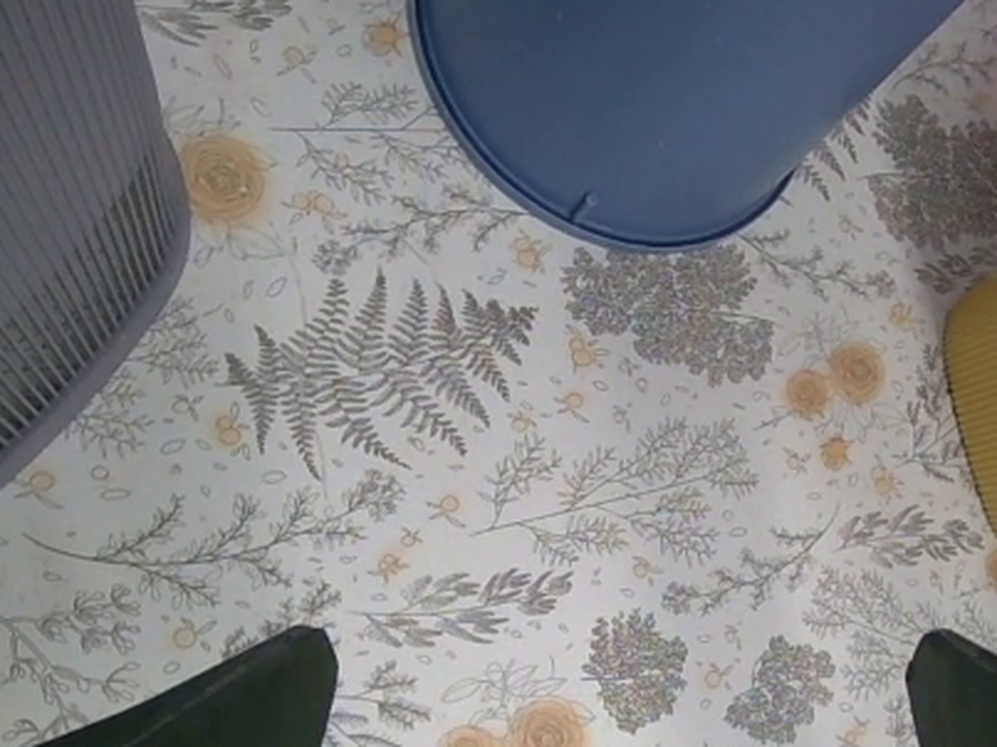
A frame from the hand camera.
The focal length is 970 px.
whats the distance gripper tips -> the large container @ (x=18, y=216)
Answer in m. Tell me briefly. Roughly 0.253m.
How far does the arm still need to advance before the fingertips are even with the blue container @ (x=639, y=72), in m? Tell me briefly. 0.327m or so.
